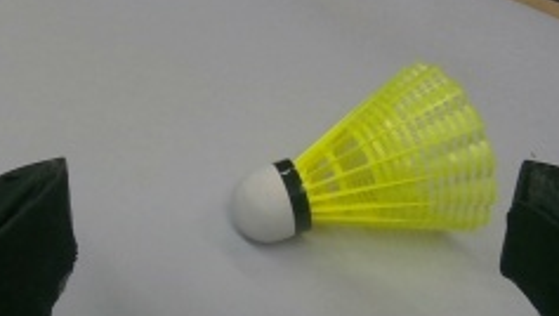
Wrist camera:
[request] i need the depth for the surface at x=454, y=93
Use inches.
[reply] 6.8 inches
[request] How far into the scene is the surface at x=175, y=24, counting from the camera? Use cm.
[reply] 28.7 centimetres
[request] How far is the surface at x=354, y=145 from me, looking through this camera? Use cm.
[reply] 17.6 centimetres
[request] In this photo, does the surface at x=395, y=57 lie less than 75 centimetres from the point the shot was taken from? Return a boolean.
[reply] true
